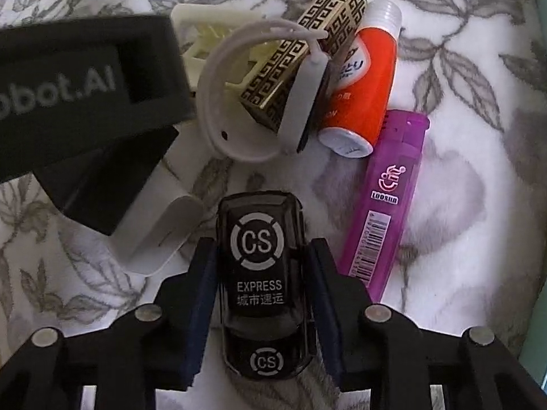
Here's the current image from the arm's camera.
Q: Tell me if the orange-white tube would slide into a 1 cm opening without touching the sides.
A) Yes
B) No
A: B
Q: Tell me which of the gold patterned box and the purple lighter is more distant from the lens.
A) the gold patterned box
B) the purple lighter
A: A
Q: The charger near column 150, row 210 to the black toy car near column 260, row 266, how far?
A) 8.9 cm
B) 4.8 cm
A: B
